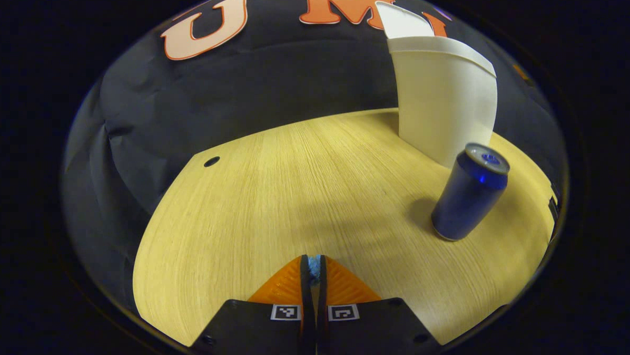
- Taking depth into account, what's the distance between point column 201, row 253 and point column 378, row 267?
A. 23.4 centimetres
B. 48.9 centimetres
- A
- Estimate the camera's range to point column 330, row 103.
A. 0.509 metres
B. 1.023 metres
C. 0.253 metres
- A
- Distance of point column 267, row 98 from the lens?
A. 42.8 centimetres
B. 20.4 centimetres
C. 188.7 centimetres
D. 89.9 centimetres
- A
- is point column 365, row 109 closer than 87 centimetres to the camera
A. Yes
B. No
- A
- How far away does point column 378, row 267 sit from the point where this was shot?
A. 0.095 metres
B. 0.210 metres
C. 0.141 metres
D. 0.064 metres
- C
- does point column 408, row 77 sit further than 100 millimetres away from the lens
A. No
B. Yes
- B
